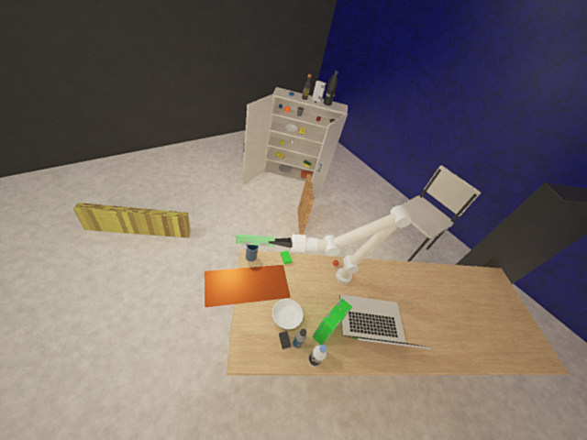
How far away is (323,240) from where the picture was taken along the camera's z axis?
134.3 centimetres

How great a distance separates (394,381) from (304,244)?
1.494m

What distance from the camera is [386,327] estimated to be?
149.6 centimetres

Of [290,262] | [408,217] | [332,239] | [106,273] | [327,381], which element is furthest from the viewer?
[106,273]

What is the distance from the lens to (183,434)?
164.5 cm

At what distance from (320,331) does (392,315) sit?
1.583ft

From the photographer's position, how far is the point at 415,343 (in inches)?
58.25

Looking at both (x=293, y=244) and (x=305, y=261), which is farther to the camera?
(x=305, y=261)

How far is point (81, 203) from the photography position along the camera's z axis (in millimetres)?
2284

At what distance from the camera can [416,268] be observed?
1834mm

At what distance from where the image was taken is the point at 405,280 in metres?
1.751

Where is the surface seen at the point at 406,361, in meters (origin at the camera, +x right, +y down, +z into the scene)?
(0.571, 0.714, 1.404)

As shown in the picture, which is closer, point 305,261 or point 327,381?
point 305,261

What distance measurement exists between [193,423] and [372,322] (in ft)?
4.106

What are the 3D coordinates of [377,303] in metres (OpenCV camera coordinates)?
(0.477, 0.477, 1.584)

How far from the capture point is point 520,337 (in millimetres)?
1622

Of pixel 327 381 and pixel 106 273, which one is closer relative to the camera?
pixel 327 381

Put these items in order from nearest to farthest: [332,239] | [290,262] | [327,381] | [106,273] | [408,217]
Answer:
[408,217], [332,239], [290,262], [327,381], [106,273]

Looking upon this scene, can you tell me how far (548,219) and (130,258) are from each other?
2.955 meters

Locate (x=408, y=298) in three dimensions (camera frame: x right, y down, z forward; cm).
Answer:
(68.6, 46.8, 166.2)

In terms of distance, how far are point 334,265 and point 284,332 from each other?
1.722 feet

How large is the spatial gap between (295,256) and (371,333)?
600 millimetres

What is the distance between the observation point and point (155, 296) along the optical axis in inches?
85.03
